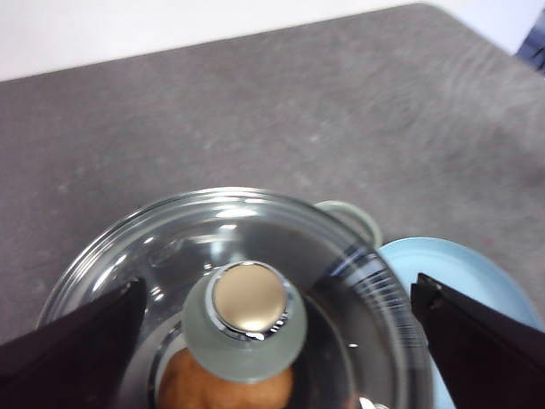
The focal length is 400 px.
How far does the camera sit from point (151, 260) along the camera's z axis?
0.965 ft

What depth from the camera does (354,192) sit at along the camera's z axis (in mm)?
545

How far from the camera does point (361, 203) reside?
1.755 feet

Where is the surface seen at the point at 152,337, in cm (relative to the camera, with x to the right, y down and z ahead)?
(-8.7, 9.6, 29.5)

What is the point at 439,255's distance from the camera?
0.481 m

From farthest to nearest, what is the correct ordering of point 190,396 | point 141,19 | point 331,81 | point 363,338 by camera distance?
point 331,81, point 141,19, point 363,338, point 190,396

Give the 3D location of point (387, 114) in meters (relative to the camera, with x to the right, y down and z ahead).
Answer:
(0.191, -0.150, 0.671)

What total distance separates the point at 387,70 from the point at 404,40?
0.477 feet

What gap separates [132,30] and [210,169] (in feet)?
0.908

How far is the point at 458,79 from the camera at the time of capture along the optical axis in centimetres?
77.6

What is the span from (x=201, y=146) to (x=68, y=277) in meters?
0.318

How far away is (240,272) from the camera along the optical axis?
0.743 feet

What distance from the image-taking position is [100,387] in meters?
0.105

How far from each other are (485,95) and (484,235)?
0.354 meters

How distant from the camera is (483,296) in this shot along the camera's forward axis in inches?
18.11

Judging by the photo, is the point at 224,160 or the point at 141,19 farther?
the point at 141,19

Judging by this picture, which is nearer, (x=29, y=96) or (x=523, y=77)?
(x=29, y=96)
